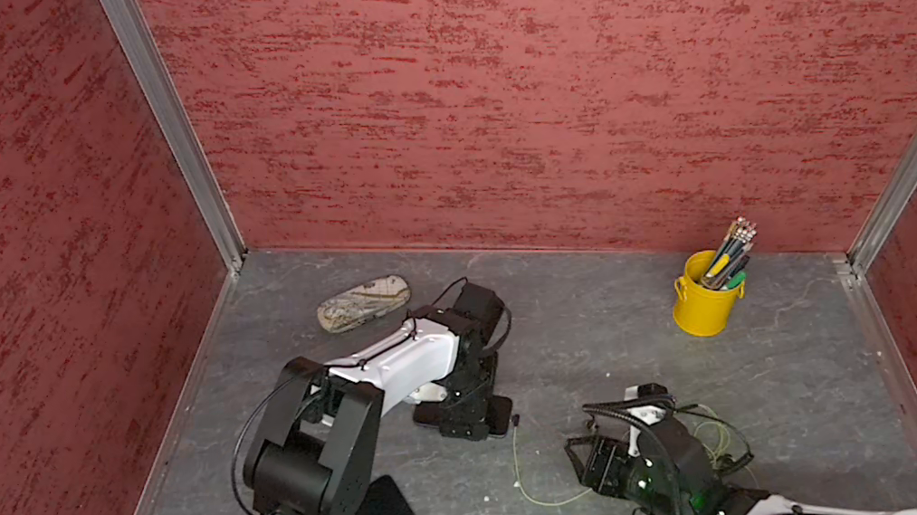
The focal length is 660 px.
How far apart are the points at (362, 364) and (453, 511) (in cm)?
38.8
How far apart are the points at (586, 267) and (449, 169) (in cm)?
31.1
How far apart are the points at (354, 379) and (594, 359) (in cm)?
57.7
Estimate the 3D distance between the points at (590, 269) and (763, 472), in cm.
46.8
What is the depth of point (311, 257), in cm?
123.4
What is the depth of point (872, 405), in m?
1.04
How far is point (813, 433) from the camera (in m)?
1.01
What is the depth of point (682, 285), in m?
1.07
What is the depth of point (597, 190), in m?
1.16
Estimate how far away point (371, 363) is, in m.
0.62
